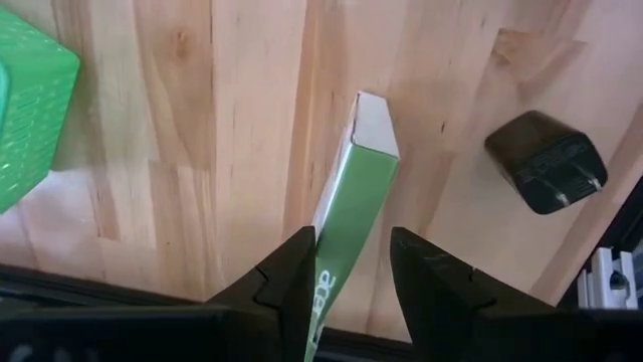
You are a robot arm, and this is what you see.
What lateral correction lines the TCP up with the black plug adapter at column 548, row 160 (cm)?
Measured sideways from the fingers, the position of the black plug adapter at column 548, row 160 is 7.9 cm right.
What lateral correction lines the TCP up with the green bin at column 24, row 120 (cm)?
Measured sideways from the fingers, the position of the green bin at column 24, row 120 is 15.1 cm left.
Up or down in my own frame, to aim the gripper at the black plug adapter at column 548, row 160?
For pointing at the black plug adapter at column 548, row 160, the required vertical shift in the tool frame is up.
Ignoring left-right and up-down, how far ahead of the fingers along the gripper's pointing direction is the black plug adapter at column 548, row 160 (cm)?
The approach-axis offset between the TCP and the black plug adapter at column 548, row 160 is 2.8 cm.
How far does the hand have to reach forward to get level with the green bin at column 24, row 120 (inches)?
The approach-axis offset between the TCP and the green bin at column 24, row 120 is 2.2 in.
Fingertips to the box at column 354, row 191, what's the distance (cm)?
From the end effector fingertips to the box at column 354, row 191 it is 2.1 cm.
